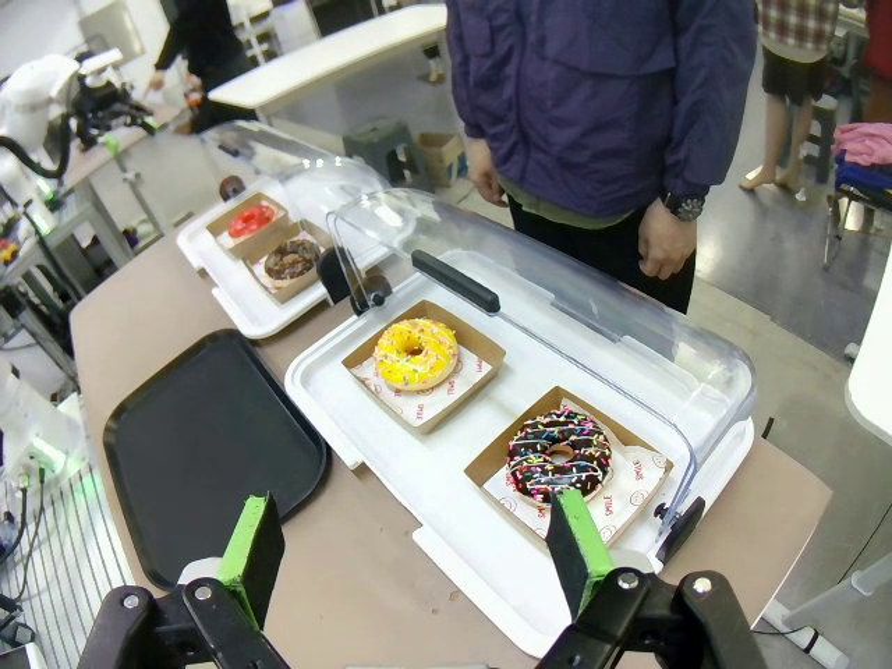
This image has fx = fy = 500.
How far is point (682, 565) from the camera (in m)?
0.37
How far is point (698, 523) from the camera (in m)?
0.39
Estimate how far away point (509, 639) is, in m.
0.36
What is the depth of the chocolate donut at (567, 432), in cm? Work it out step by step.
Physical size ~ 9.2 cm
Opposite edges: (509, 468), (609, 443)
Size in the image = sqrt((609 - 509)**2 + (468 - 443)**2) = 103 px
Distance from the camera = focal length * physical size / size in the image = 500 * 9.2 / 103 = 44.7 cm
